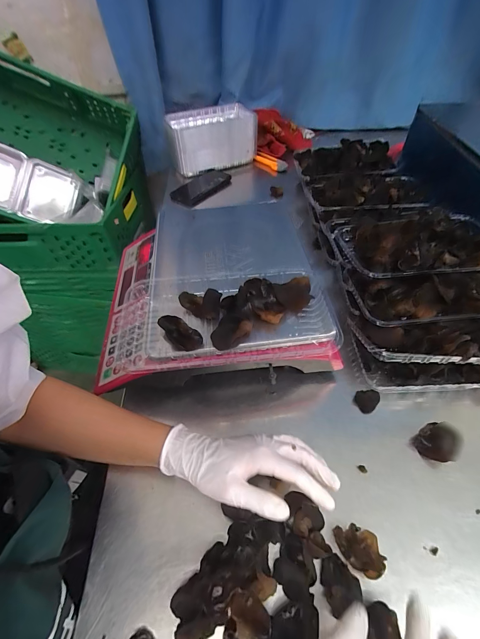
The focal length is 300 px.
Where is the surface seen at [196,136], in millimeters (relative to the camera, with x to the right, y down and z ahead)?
(-124, -524, 849)

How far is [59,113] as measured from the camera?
1.003m

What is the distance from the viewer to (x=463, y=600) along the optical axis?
27.2 centimetres

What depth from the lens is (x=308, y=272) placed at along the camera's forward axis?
0.381m

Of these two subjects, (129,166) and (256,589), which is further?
(129,166)

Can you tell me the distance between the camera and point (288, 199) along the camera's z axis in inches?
32.49

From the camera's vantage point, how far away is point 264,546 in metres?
0.287

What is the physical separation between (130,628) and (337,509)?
220 millimetres

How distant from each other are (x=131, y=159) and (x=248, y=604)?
1.182m

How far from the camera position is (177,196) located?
79.1 centimetres

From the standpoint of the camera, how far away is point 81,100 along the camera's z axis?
0.956 metres

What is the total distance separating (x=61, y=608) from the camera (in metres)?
0.259

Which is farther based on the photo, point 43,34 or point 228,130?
point 43,34

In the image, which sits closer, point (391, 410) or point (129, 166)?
point (391, 410)

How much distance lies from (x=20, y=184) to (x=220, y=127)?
0.636m

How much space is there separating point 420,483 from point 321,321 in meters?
0.213

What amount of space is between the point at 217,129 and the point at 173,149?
14.2 centimetres

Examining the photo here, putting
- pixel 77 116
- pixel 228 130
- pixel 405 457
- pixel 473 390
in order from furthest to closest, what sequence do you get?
pixel 77 116 > pixel 228 130 > pixel 473 390 > pixel 405 457

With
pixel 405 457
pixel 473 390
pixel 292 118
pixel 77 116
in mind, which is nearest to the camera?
pixel 405 457

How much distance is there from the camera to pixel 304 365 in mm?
395

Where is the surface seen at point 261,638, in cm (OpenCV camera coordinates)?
(1.8, 26.6, 24.7)

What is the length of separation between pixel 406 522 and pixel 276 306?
267 mm

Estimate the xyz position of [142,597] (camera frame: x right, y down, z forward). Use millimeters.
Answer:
(-92, 262, 280)
